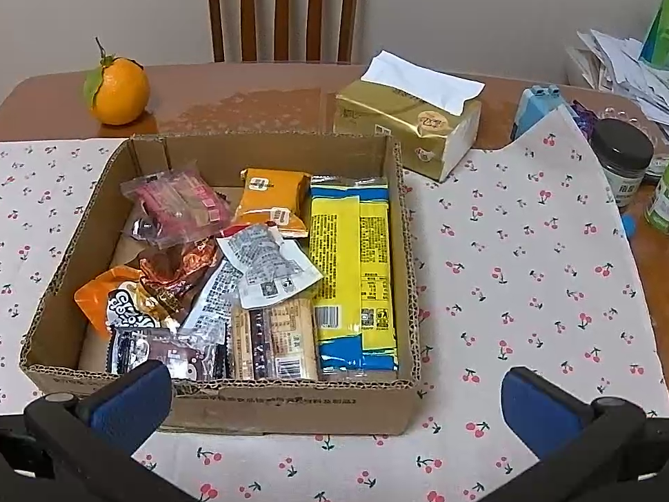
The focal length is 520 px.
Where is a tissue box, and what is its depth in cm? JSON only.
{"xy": [434, 138], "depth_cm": 48.3}
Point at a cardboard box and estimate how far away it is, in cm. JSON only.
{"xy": [63, 353], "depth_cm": 32.7}
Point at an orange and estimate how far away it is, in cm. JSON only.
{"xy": [116, 92], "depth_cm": 53.1}
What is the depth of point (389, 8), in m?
1.22
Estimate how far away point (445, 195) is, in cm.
50.4
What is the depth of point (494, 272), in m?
0.44
